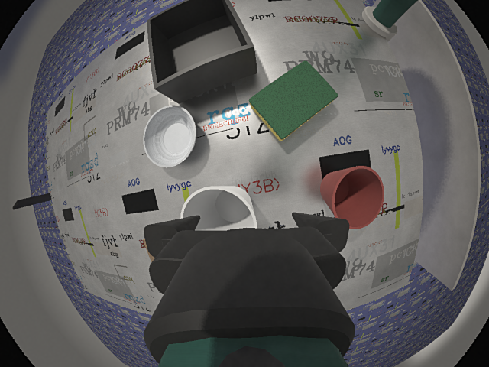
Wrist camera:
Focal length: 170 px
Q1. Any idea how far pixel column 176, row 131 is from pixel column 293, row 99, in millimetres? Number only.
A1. 191

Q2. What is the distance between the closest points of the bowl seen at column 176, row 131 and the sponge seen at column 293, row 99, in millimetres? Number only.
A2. 82

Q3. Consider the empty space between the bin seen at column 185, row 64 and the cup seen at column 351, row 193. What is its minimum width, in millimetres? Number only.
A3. 185

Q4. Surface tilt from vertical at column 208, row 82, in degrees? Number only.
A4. 0

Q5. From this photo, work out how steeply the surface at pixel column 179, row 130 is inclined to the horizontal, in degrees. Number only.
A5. 0

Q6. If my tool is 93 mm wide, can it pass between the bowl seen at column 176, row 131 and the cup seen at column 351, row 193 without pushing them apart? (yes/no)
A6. yes

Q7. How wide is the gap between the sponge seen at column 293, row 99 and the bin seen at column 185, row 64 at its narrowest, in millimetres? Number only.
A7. 38

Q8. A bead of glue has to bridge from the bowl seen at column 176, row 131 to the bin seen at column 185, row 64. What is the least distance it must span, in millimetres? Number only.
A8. 13

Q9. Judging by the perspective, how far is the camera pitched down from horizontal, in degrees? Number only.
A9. 80

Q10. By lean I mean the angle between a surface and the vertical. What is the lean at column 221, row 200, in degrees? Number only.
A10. 90

